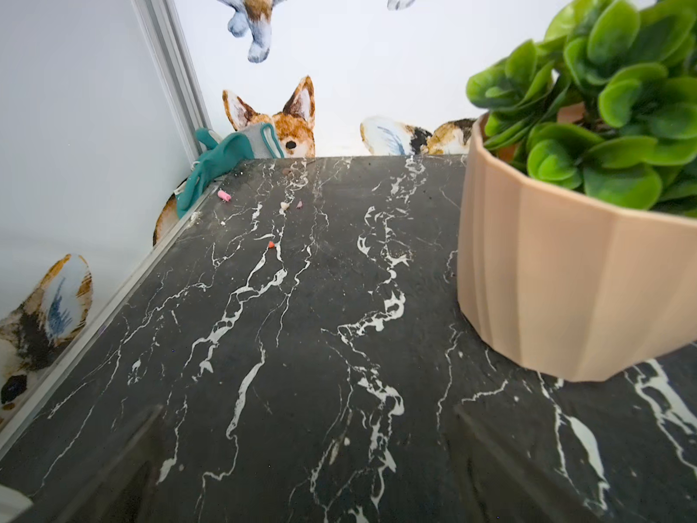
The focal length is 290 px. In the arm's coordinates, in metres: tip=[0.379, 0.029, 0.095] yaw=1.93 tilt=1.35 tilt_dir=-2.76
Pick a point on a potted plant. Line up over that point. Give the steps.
Potted plant: pixel (599, 225)
Where the gripper would land: (327, 499)
Offset right in the picture ~ 0.110 m
Offset up in the picture ~ 0.048 m
Picture right, in the arm's axes = (cos(yaw), sin(yaw)) = (cos(1.93), sin(1.93)) = (-0.352, 0.936)
Picture up, in the arm's axes = (-sin(yaw), cos(yaw)) = (-0.936, -0.352)
Move = offset right * picture right + offset up * picture up = 0.110 * (-0.352, 0.936) + 0.048 * (-0.936, -0.352) = (-0.084, 0.086) m
Target = tip + move = (0.379, 0.029) + (-0.084, 0.086) = (0.295, 0.115) m
Length of the move = sqrt((-0.084)**2 + 0.086**2) = 0.120 m
Lined up before moving (within 0.02 m)? 0.120 >= 0.02, so no
